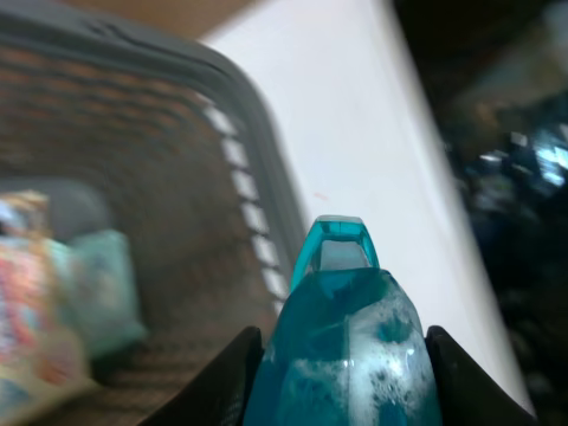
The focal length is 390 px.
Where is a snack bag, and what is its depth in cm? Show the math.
Location: (92, 264)
Endpoints: (85, 235), (110, 352)
Apparent size = √((110 - 85)² + (352 - 235)²) = 120 px
True size ≈ 13.0 cm
Distance = focal length · true size / apparent size = 390 · 13.0 / 120 = 42.2 cm
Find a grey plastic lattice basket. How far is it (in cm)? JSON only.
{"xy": [98, 104], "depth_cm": 31.0}
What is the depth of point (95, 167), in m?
0.411
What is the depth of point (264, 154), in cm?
35.8
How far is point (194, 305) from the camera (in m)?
0.416
